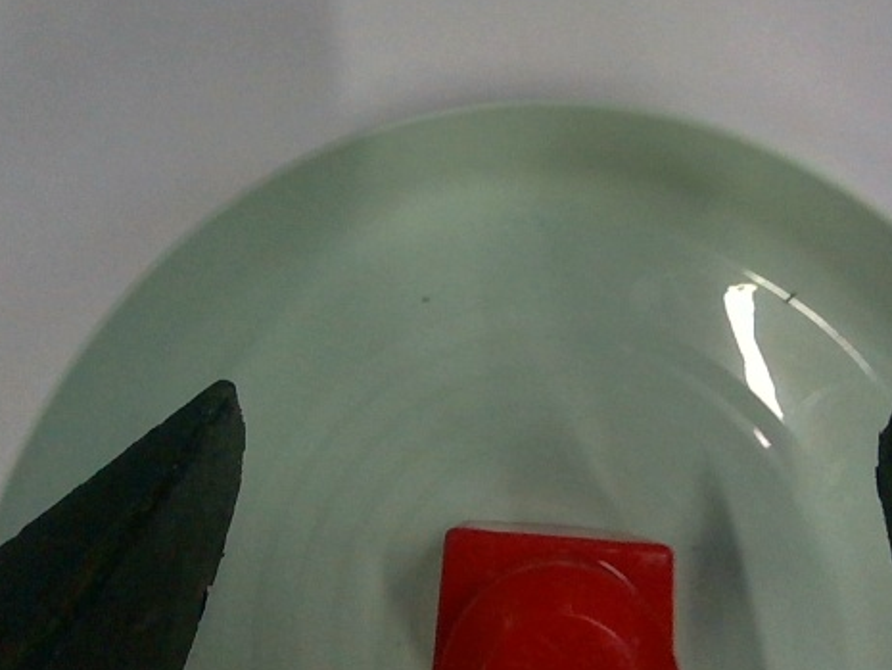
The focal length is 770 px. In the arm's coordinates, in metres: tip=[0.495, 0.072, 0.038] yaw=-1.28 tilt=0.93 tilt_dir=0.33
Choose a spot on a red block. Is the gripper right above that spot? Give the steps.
Red block: pixel (553, 611)
Going straight down, the gripper lands at: (554, 450)
Gap right in the picture ≈ -0.002 m
Gap up in the picture ≈ -0.024 m
Picture right, in the arm's axes = (cos(yaw), sin(yaw)) = (cos(-1.28), sin(-1.28)) = (0.287, -0.958)
Picture up, in the arm's axes = (-sin(yaw), cos(yaw)) = (0.958, 0.287)
Move = gap right × picture right + gap up × picture up = -0.002 × (0.287, -0.958) + (-0.024) × (0.958, 0.287) = (-0.024, -0.005) m
Goal = tip + move = (0.495, 0.072) + (-0.024, -0.005) = (0.471, 0.067) m
Length of the move = √((-0.024)² + (-0.005)²) = 0.025 m
Lined up (within 0.02 m)? 0.025 ≥ 0.02, so no
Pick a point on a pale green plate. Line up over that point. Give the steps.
Pale green plate: pixel (497, 258)
Going straight down, the gripper lands at: (554, 450)
Gap right in the picture ≈ -0.011 m
Gap up in the picture ≈ 0.036 m
Picture right, in the arm's axes = (cos(yaw), sin(yaw)) = (cos(-1.28), sin(-1.28)) = (0.287, -0.958)
Picture up, in the arm's axes = (-sin(yaw), cos(yaw)) = (0.958, 0.287)
Move = gap right × picture right + gap up × picture up = -0.011 × (0.287, -0.958) + 0.036 × (0.958, 0.287) = (0.031, 0.021) m
Goal = tip + move = (0.495, 0.072) + (0.031, 0.021) = (0.526, 0.093) m
Length of the move = √(0.031² + 0.021²) = 0.037 m
Lined up before the move (within 0.02 m)? 0.037 ≥ 0.02, so no
